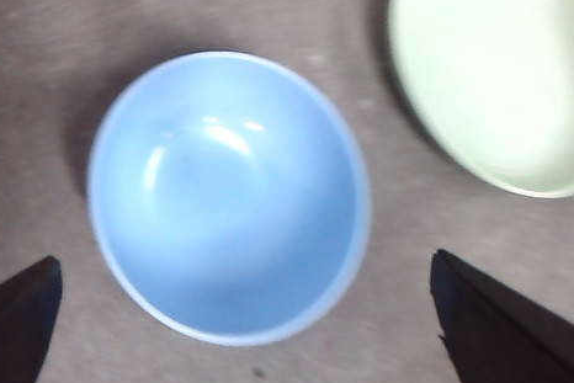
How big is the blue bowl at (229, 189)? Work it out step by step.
Real size ≈ 13.8 cm
Opposite edges: (229, 52), (229, 344)
Apparent size = 344 − 52 = 292 px
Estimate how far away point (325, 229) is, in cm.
29.5
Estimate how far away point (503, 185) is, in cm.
36.4
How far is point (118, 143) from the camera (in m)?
0.262
